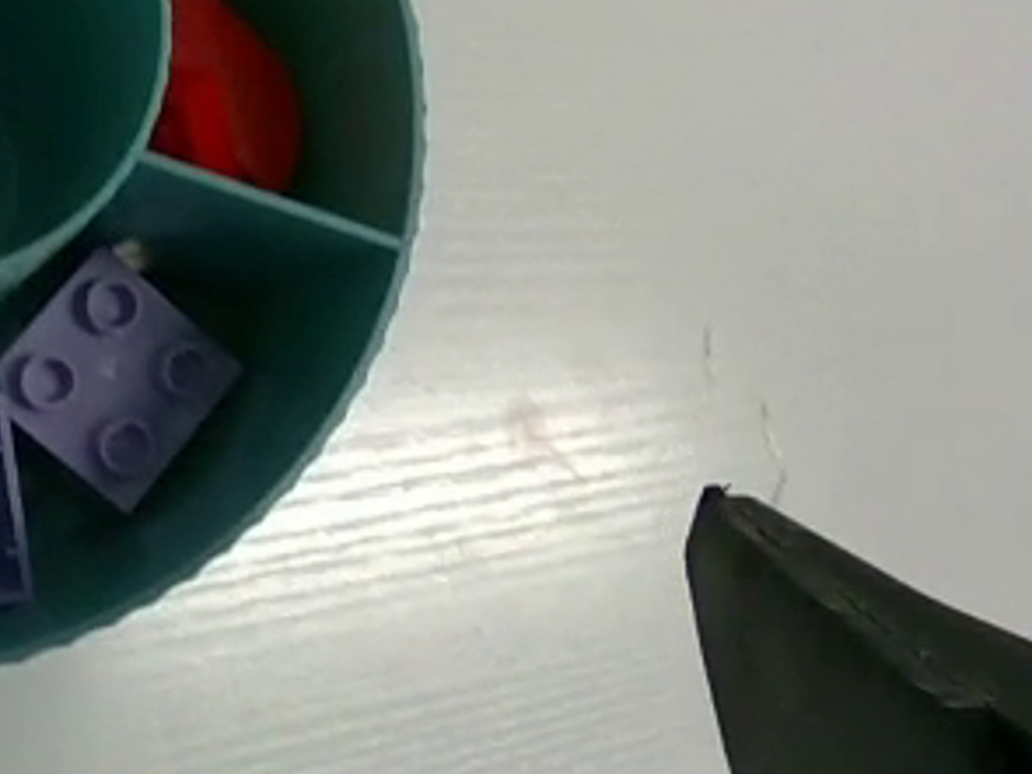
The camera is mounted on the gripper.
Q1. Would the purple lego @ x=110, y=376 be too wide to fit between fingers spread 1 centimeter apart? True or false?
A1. true

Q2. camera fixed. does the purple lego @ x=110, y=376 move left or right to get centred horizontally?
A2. right

